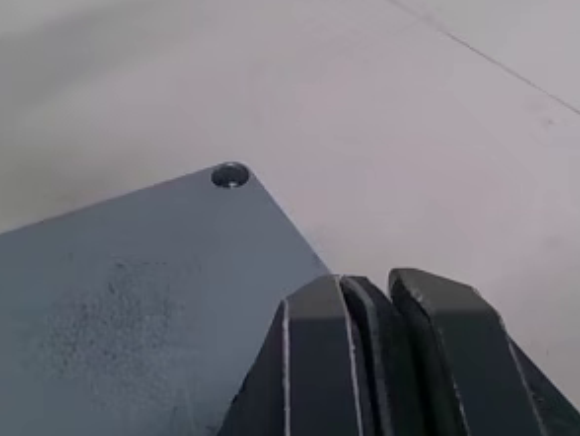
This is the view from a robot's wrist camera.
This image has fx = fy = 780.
Input: Is the point at (121, 389) less than 5.2 centimeters away from where the picture was taken?
a) Yes
b) No
Output: b
Input: What's the z-distance of the point at (533, 375) from the camera?
a) 4.0 centimeters
b) 7.1 centimeters
c) 2.3 centimeters
d) 1.3 centimeters
Output: b
Input: Next: depth of the point at (229, 269) minus depth of the point at (304, 358).
a) 4.4 centimeters
b) 1.4 centimeters
c) 0.8 centimeters
d) 2.5 centimeters
Output: a
Input: What's the distance to the point at (145, 387) from the camera position?
a) 10.9 centimeters
b) 5.1 centimeters
c) 3.5 centimeters
d) 7.5 centimeters
Output: a
Input: From this vantage point, how far off is the point at (229, 243)?
a) 13.0 centimeters
b) 19.8 centimeters
c) 30.1 centimeters
Output: a
Input: What distance is the point at (38, 354) from the camera at?
a) 5.6 centimeters
b) 11.3 centimeters
Output: b
Input: What's the straight distance from the point at (229, 243) over to the point at (304, 358)?
a) 5.1 centimeters
b) 7.3 centimeters
c) 10.4 centimeters
Output: a
